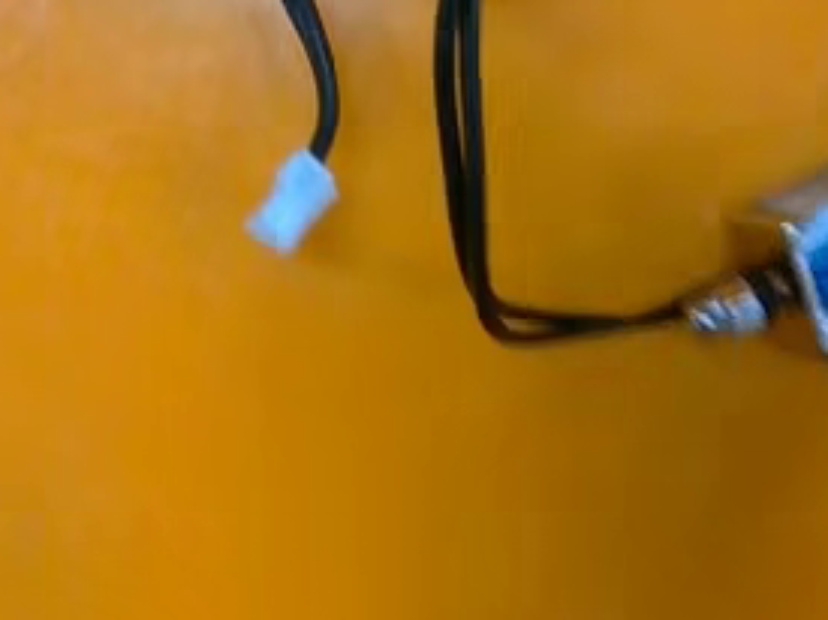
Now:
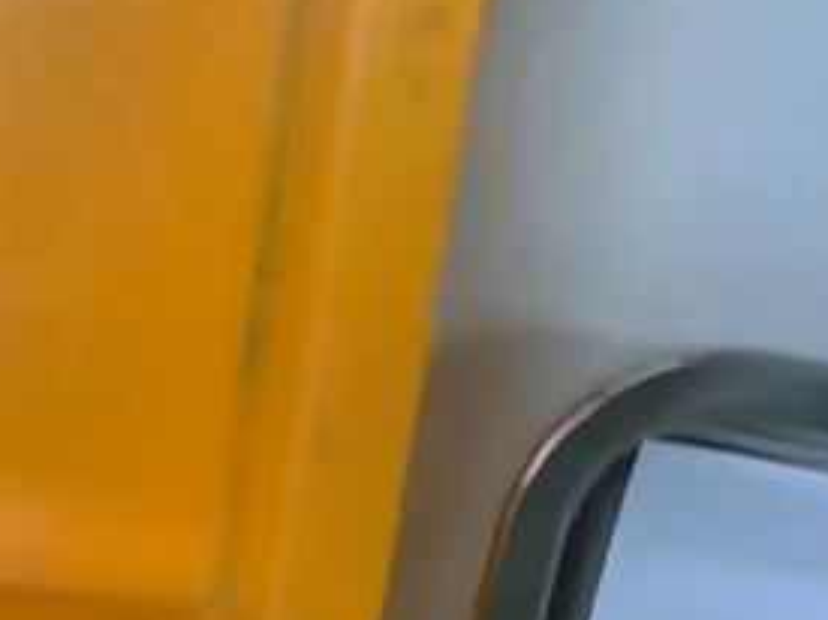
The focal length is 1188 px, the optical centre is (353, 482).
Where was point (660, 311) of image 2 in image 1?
out of view
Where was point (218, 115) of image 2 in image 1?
out of view
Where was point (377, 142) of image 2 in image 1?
out of view
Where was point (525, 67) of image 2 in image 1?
out of view
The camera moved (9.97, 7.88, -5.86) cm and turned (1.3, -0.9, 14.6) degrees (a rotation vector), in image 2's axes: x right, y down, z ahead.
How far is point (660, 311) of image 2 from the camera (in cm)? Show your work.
Match in image 1: out of view, so can't triangulate
Estimated depth ≈ 22.5 cm
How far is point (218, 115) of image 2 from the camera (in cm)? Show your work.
Match in image 1: out of view, so can't triangulate
Estimated depth ≈ 20.7 cm
